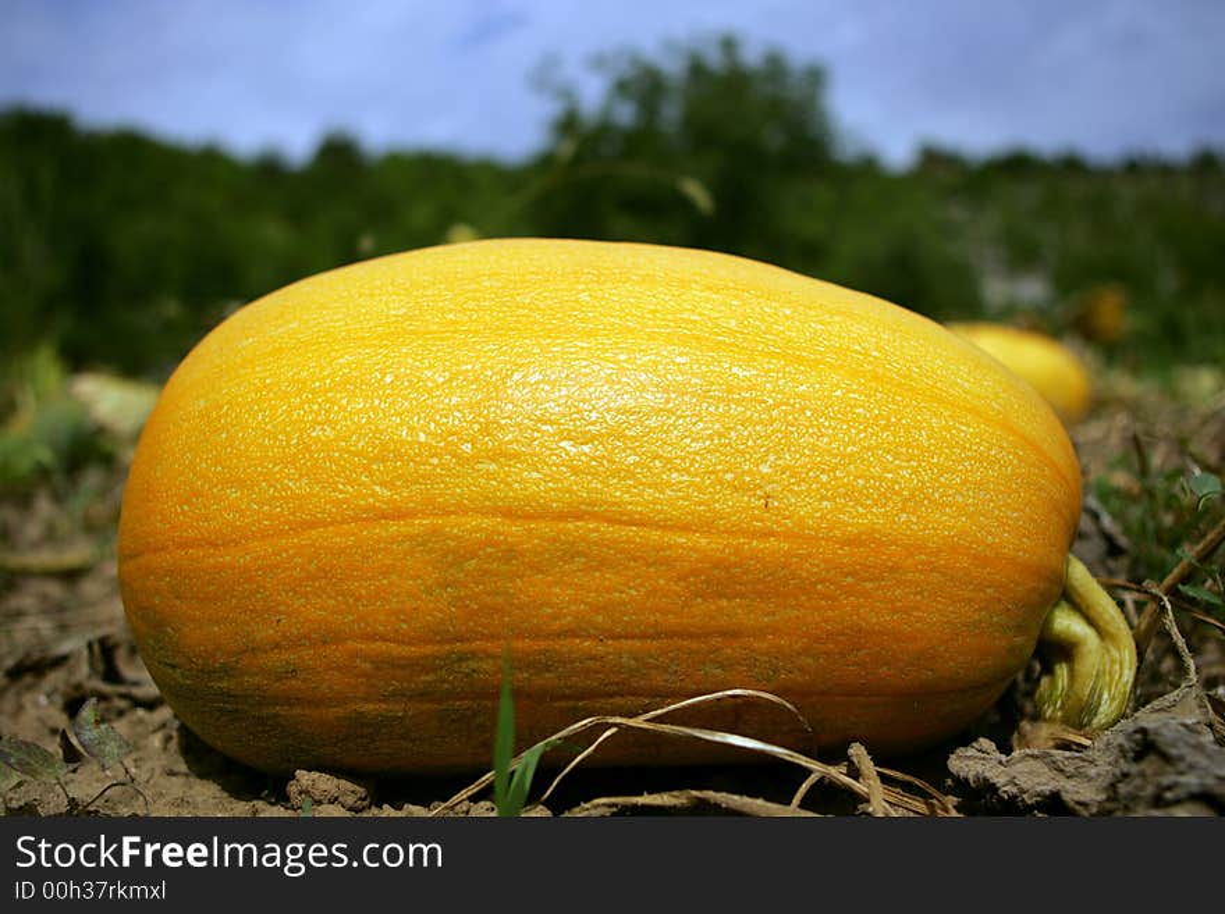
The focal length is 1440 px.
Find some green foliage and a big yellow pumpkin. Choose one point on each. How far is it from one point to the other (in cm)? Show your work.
Green foliage: at (506, 753), depth: about 41.8 cm
Big yellow pumpkin: at (592, 511), depth: about 45.4 cm
Offset across the image: about 7.3 cm
Depth offset = 45.4 - 41.8 = 3.6 cm
Distance = sqrt(offset across the image^2 + depth offset^2) = sqrt(7.3^2 + 3.6^2) = 8.1 cm
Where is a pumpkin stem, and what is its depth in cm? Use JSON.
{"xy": [1086, 655], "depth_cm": 52.2}
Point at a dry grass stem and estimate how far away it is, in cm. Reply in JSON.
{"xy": [718, 739], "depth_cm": 45.1}
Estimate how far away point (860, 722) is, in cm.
48.6
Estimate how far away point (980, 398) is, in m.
0.506
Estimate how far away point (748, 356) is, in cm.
48.0
